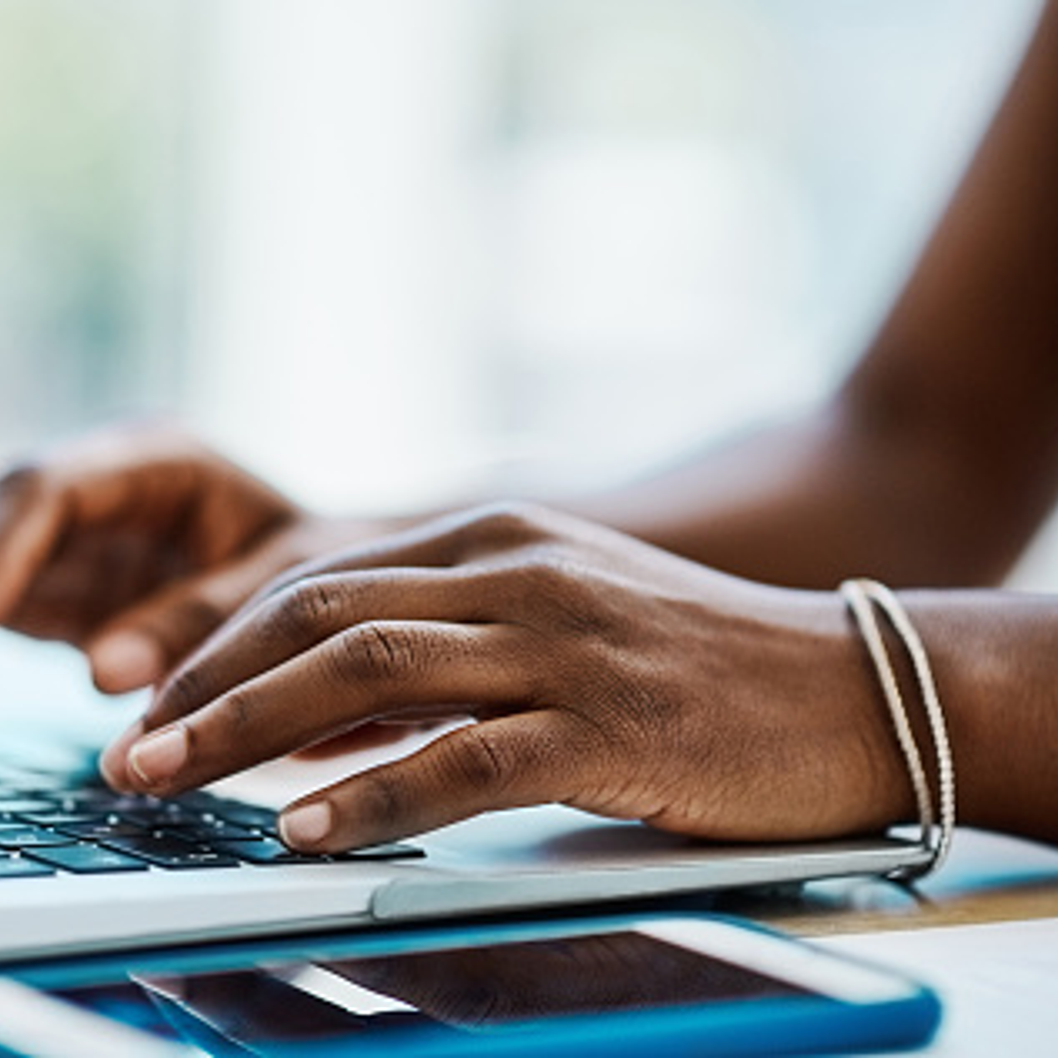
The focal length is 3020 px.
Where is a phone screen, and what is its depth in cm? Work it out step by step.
Position in the image: (428, 992)
Edge pixels: (55, 992), (829, 999)
Span in the image = √((829 − 55)² + (999 − 992)²) = 774 px
Real span ≈ 9.9 cm
Distance from the camera = focal length × real span / span in the image = 3020 × 9.9 / 774 = 38.6 cm
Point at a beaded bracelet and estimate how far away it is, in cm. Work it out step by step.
Position in the image: (899, 715)
Edge pixels: (876, 582), (946, 856)
Span in the image = √((946 − 876)² + (856 − 582)²) = 283 px
Real span ≈ 4.9 cm
Distance from the camera = focal length × real span / span in the image = 3020 × 4.9 / 283 = 52.3 cm
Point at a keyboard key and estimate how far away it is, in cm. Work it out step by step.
Position in the image: (171, 852)
Edge pixels: (108, 842), (238, 862)
Span in the image = √((238 − 108)² + (862 − 842)²) = 132 px
Real span ≈ 1.9 cm
Distance from the camera = focal length × real span / span in the image = 3020 × 1.9 / 132 = 43.5 cm
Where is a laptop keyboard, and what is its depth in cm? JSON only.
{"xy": [35, 822], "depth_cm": 47.0}
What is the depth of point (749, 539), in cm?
72.9
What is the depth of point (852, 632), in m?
0.513
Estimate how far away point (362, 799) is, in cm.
44.7
